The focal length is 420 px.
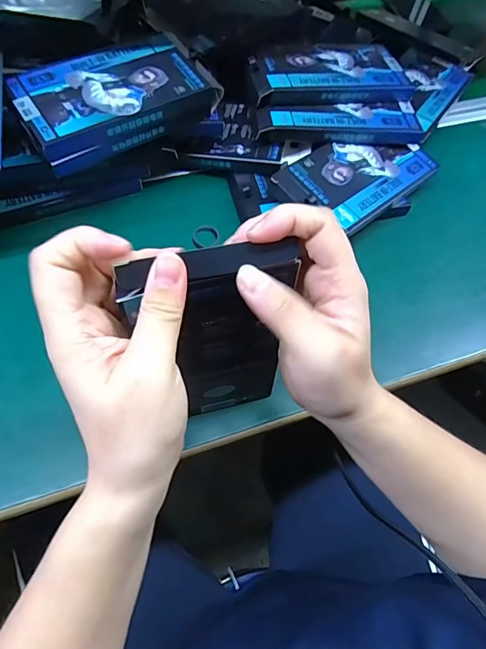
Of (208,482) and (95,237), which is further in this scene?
(208,482)

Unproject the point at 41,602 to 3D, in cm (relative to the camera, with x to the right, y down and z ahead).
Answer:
(-10.2, 14.0, 21.3)

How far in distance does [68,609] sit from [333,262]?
21.6 centimetres

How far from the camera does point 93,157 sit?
37.9 centimetres

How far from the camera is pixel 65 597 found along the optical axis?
207 mm

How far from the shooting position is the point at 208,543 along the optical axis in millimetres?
895

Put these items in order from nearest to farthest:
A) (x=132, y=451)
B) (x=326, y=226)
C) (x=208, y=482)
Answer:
(x=132, y=451) < (x=326, y=226) < (x=208, y=482)

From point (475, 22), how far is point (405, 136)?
1148mm

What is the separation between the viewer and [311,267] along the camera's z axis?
0.740 ft

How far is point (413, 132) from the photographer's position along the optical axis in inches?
17.79

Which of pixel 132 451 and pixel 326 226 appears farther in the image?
pixel 326 226

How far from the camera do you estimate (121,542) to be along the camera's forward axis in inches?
7.97

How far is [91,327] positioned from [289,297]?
95 millimetres

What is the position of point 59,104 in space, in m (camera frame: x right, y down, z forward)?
(-0.160, -0.192, 0.366)

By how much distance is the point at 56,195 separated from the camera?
0.430 meters

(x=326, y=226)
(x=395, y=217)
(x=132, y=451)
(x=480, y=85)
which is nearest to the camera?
(x=132, y=451)

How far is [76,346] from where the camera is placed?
0.186 metres

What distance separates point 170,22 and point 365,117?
242 mm

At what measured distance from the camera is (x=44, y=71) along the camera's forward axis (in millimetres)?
383

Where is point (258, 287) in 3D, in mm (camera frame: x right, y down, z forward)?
(8, -18, 208)

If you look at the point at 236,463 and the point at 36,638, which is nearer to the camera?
the point at 36,638

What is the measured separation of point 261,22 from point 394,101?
17.8cm

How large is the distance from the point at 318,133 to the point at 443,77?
24.6 cm
